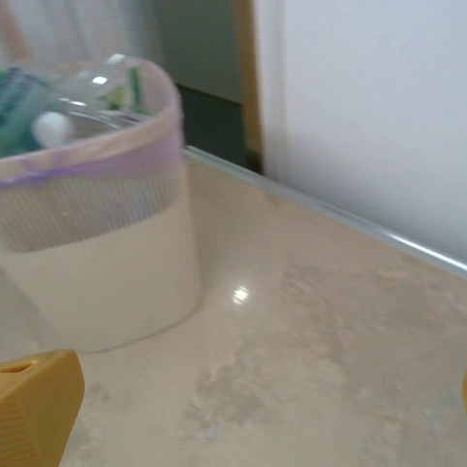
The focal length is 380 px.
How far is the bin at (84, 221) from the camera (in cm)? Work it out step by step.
True span ~ 21.6 cm
Opposite edges: (11, 278), (186, 175)
Apparent span = sqrt((186 - 11)**2 + (278 - 175)**2) = 203 px
Depth = focal length * true span / apparent span = 380 * 21.6 / 203 = 40.4 cm
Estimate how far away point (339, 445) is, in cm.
41.1
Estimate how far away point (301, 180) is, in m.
0.85
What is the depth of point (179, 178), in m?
0.42
